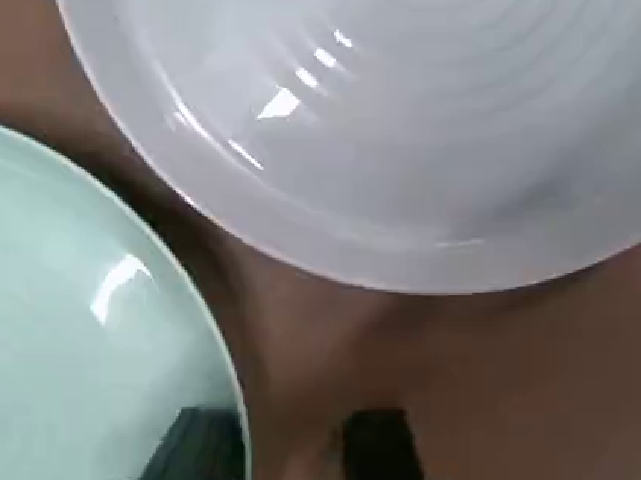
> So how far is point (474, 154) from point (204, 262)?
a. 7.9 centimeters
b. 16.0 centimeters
a
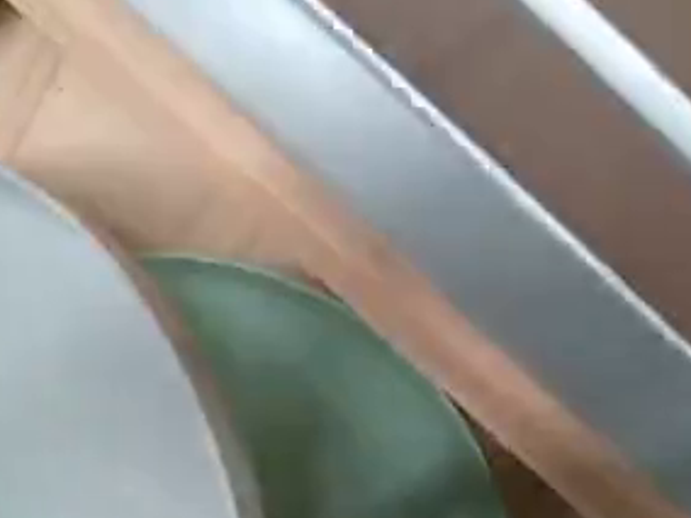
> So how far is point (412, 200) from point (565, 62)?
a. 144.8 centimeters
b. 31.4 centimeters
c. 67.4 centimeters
b
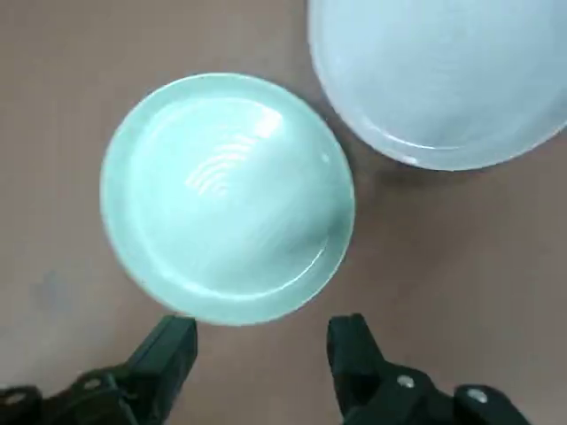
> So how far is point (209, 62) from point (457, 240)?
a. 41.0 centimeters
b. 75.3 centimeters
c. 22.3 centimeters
c
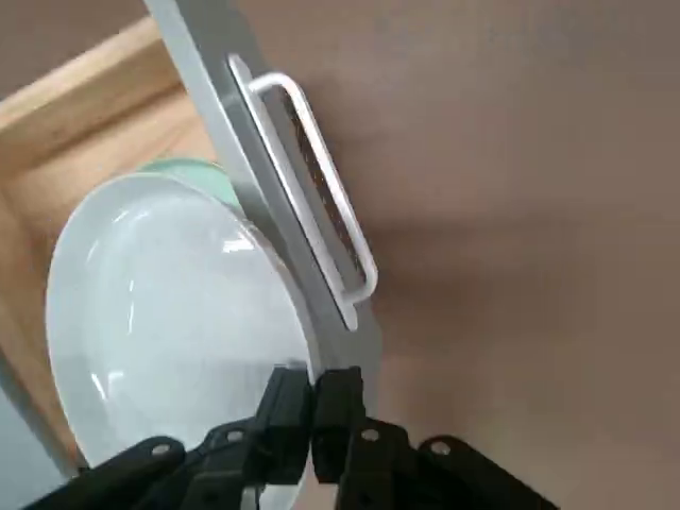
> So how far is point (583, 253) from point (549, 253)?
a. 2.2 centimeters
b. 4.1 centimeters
b
